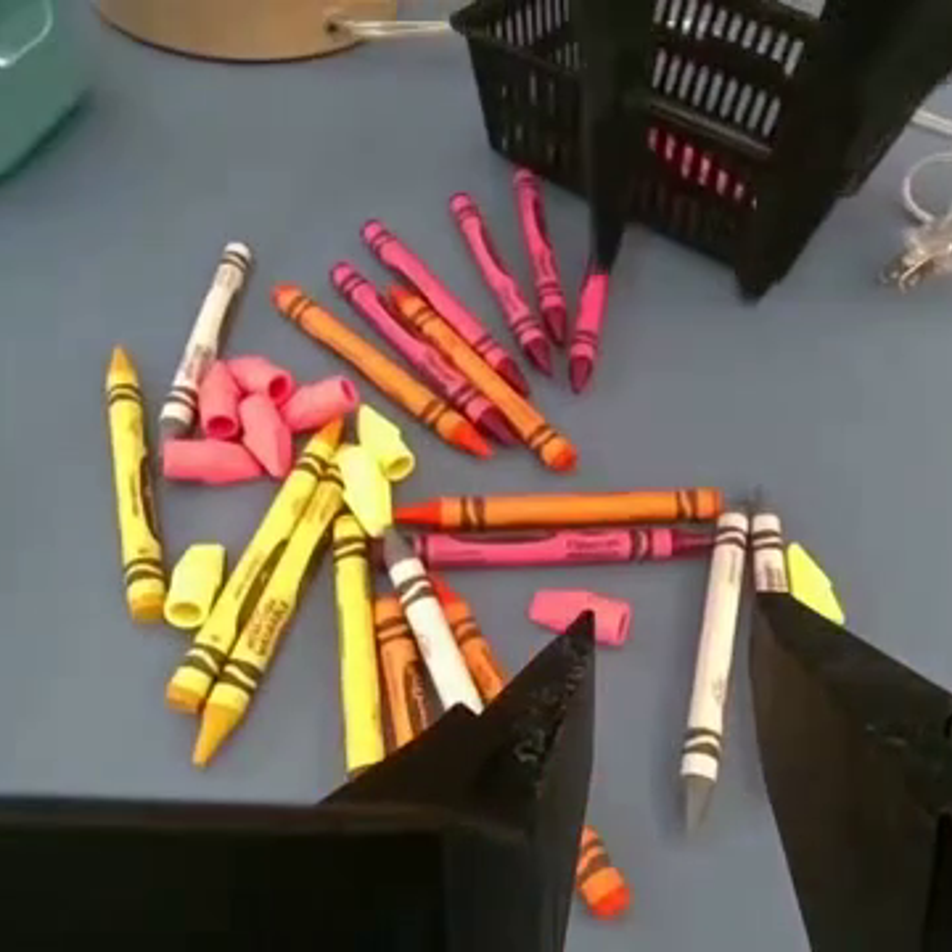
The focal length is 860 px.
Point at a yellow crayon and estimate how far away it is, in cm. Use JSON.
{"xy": [234, 606], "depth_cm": 20.7}
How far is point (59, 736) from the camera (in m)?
0.190
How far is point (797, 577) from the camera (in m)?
0.233
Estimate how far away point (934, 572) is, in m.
0.249
